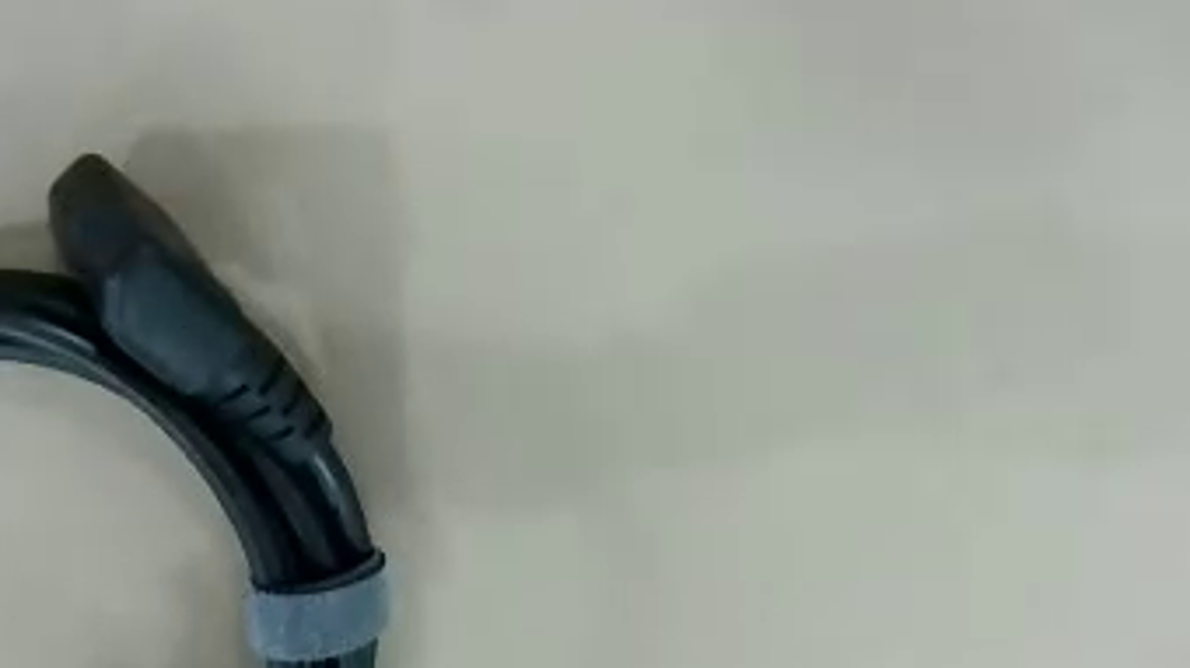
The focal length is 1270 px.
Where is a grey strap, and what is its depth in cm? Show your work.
Location: (299, 624)
Edge pixels: (251, 637), (388, 593)
Size in the image = √((388 - 251)² + (637 - 593)²) = 144 px
Physical size ≈ 2.5 cm
Distance from the camera = focal length · physical size / size in the image = 1270 · 2.5 / 144 = 22.0 cm
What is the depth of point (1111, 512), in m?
0.221
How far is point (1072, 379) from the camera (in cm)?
21.4
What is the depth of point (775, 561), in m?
0.228
